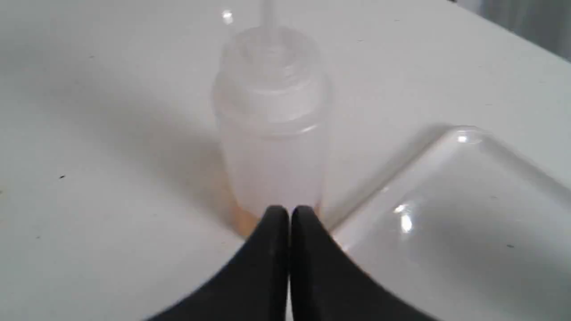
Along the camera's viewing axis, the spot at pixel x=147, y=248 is 307 mm out.
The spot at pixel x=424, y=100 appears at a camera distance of 434 mm.
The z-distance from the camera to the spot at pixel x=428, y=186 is 362 mm.
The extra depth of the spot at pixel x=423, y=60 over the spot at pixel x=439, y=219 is 135 mm.
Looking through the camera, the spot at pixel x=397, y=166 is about 375 mm away.
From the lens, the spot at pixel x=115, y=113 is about 388 mm away.
